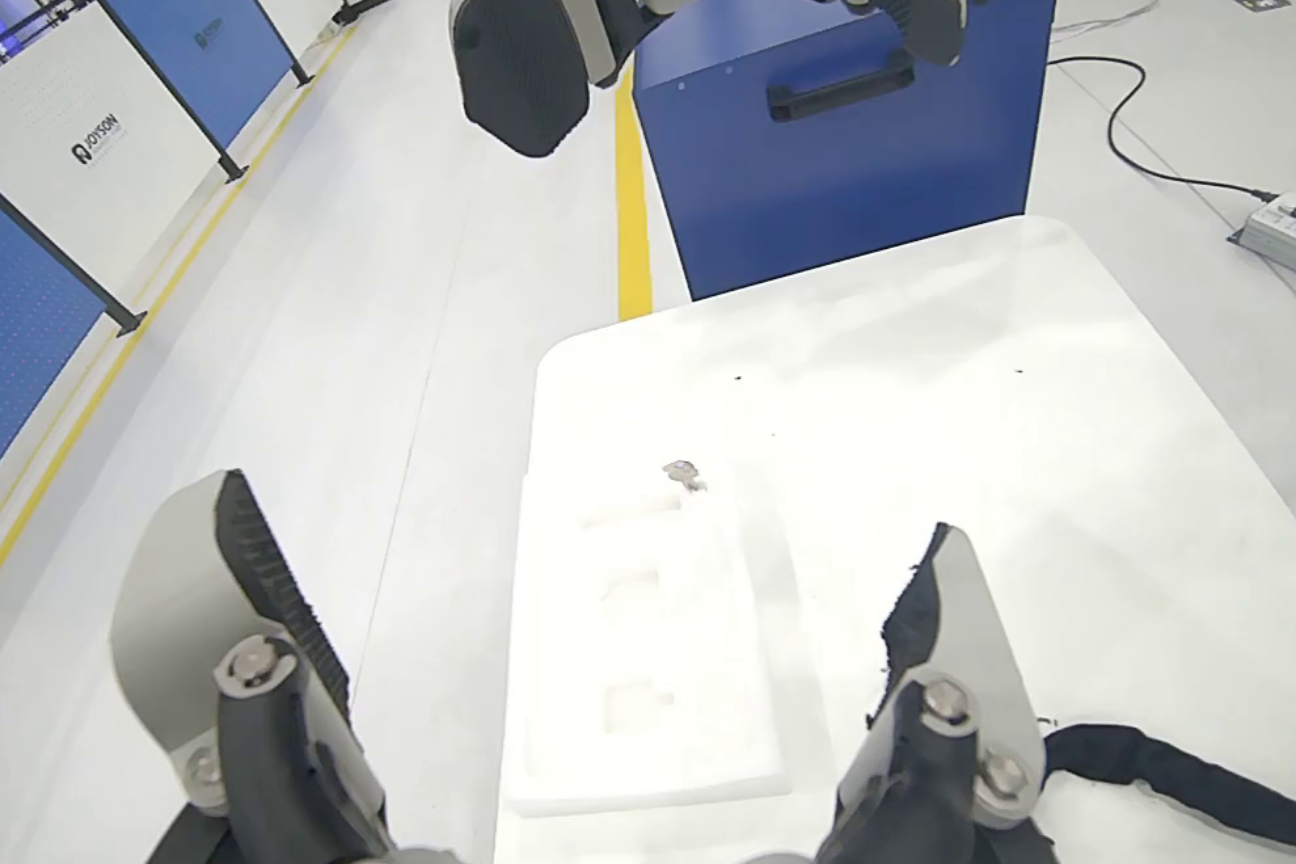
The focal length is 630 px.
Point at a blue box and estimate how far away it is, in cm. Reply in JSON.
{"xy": [764, 197], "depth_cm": 72.1}
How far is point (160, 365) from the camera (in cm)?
262.7
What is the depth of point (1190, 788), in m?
0.332
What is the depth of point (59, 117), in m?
2.759
